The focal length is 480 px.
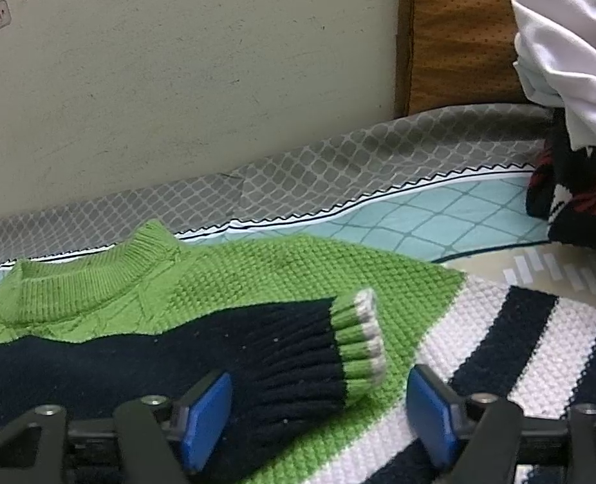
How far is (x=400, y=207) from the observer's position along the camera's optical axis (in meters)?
0.249

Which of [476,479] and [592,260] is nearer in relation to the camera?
[476,479]

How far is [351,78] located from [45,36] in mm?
235

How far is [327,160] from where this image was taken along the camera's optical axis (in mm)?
322

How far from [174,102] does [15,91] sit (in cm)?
14.5

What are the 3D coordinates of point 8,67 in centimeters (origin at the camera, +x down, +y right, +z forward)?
(-14.6, -23.7, 32.1)

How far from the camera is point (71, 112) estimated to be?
0.340 meters

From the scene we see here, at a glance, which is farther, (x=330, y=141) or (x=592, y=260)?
(x=330, y=141)

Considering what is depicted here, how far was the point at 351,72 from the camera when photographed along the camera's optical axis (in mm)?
310

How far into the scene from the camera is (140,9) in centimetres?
29.6

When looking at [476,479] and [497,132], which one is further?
[497,132]

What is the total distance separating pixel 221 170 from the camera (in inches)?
13.98

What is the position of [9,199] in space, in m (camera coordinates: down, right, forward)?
(-0.044, -0.267, 0.386)

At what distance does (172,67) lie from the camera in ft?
1.045

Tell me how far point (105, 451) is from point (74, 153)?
33.6 centimetres

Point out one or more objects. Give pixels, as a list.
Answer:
- striped cuff (360,342)

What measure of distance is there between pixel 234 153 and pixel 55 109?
154mm

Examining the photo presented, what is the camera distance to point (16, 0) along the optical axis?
29.2 centimetres
